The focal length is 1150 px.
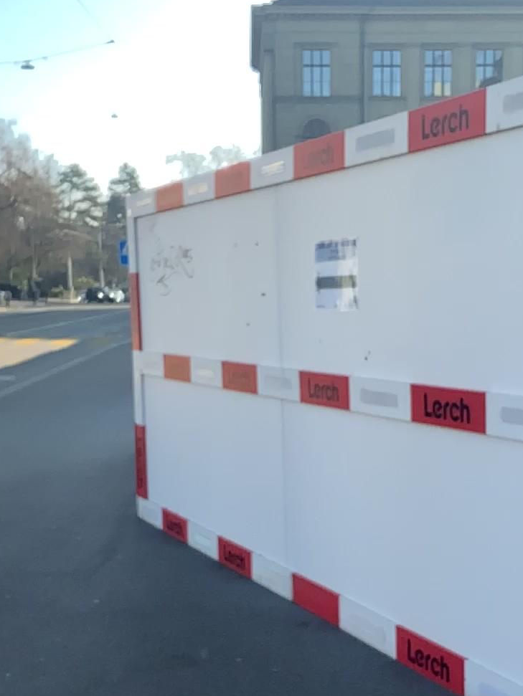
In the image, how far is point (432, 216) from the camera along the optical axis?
166 inches

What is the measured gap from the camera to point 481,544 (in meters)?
3.98

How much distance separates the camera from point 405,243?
14.4 ft

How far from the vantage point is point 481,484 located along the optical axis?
3.98 meters

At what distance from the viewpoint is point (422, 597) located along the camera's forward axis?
436cm

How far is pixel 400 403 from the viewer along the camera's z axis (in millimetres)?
4468
